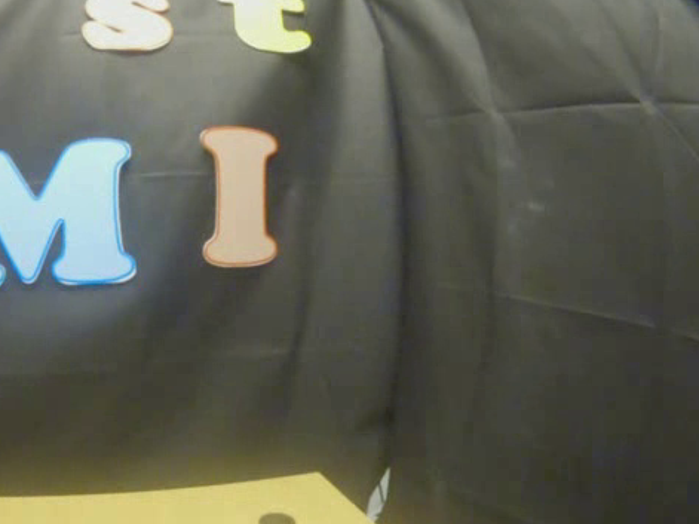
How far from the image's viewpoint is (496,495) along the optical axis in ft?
2.553

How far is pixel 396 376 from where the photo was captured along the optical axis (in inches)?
41.58

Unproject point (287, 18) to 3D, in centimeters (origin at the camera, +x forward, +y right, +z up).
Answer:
(112.5, -7.7, 73.8)

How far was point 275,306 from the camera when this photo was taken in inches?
37.07

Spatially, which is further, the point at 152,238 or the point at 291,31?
the point at 291,31

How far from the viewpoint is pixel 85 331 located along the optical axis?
2.366 ft

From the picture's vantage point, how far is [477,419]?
34.05 inches

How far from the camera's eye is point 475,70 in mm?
968

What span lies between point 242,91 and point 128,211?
41.8 centimetres

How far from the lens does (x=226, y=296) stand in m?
0.886

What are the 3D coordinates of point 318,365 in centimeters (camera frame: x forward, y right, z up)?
(97.3, -6.1, -24.2)

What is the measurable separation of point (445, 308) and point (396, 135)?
475 mm

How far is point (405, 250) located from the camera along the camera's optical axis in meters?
1.103

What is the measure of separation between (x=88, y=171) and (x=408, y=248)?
0.696 meters

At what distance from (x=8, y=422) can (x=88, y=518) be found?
0.284m

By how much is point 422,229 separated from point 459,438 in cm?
49.4

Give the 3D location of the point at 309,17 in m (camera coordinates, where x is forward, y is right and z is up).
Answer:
(1.160, -0.019, 0.761)

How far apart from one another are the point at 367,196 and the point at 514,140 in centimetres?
37.4

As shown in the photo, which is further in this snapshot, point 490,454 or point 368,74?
point 368,74

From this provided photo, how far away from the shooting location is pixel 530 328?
2.709ft

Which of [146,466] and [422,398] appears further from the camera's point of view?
[422,398]
